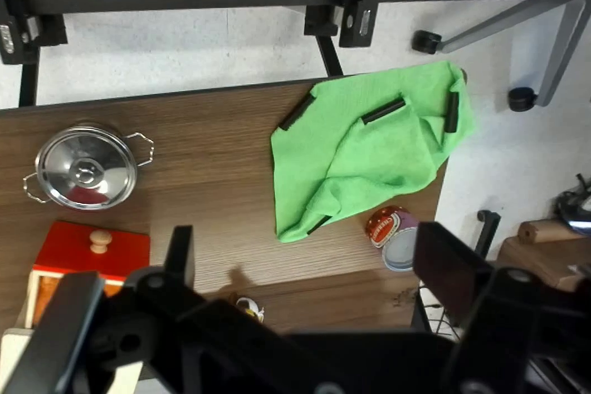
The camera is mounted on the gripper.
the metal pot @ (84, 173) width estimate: 10.5 centimetres
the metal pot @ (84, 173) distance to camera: 43.9 centimetres
